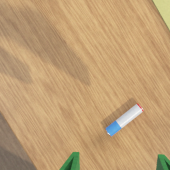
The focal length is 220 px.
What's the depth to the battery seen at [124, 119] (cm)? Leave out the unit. 22.8
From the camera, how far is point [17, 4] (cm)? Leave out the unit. 25.5
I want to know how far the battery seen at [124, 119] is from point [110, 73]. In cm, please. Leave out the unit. 5.2
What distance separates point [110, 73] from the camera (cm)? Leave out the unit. 24.2
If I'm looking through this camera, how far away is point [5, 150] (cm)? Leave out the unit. 115.3
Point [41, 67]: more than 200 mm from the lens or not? yes
